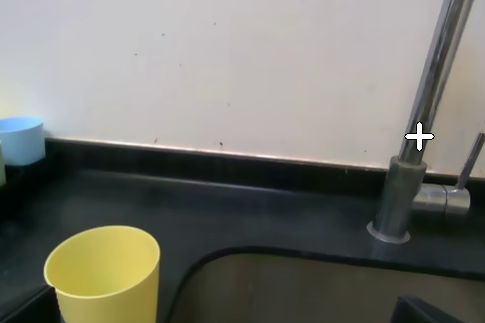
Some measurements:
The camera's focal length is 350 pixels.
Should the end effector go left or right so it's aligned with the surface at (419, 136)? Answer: right
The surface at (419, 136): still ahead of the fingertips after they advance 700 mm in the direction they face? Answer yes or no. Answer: no
